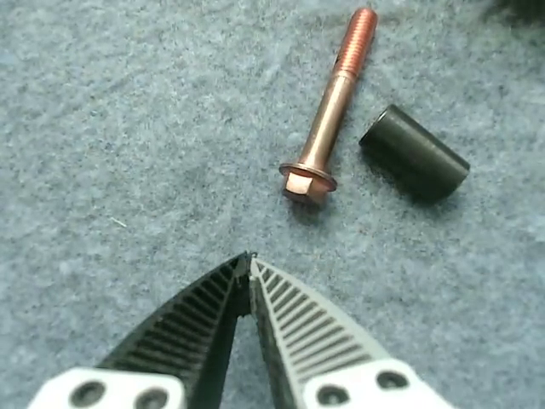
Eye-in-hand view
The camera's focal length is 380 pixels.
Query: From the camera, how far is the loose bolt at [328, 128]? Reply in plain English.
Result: Along the camera's viewing axis, the loose bolt at [328, 128] is 13.3 centimetres out.
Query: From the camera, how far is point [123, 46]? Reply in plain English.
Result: Along the camera's viewing axis, point [123, 46] is 14.8 centimetres out.
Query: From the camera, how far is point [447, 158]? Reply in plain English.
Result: Along the camera's viewing axis, point [447, 158] is 12.7 centimetres out.
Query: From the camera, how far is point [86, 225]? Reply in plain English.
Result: Along the camera's viewing axis, point [86, 225] is 14.1 centimetres out.
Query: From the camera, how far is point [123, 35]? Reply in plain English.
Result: Along the camera's viewing axis, point [123, 35] is 14.8 centimetres out.
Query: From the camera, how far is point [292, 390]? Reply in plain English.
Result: Along the camera's viewing axis, point [292, 390] is 7.6 centimetres out.
